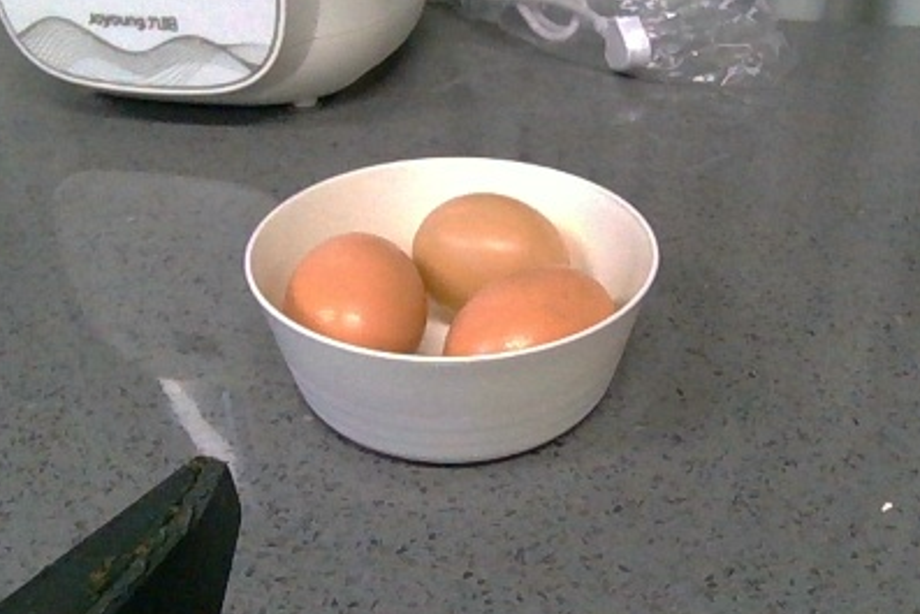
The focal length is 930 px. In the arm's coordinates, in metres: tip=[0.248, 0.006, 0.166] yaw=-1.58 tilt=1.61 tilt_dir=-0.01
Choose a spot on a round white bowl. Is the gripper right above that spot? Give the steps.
Round white bowl: at (422, 406)
Where the gripper would land: below the image
Error right in the image ~ -0.034 m
Error up in the image ~ 0.112 m
Image right, in the arm's axes = (cos(yaw), sin(yaw)) = (cos(-1.58), sin(-1.58)) = (-0.009, -1.000)
Image up, in the arm's axes = (-sin(yaw), cos(yaw)) = (1.000, -0.009)
Move = error right * image right + error up * image up = -0.034 * (-0.009, -1.000) + 0.112 * (1.000, -0.009) = (0.112, 0.033) m
Target = tip + move = (0.248, 0.006) + (0.112, 0.033) = (0.360, 0.039) m
Length of the move = sqrt(0.112**2 + 0.033**2) = 0.117 m
Lined up (within 0.02 m)? 0.117 >= 0.02, so no
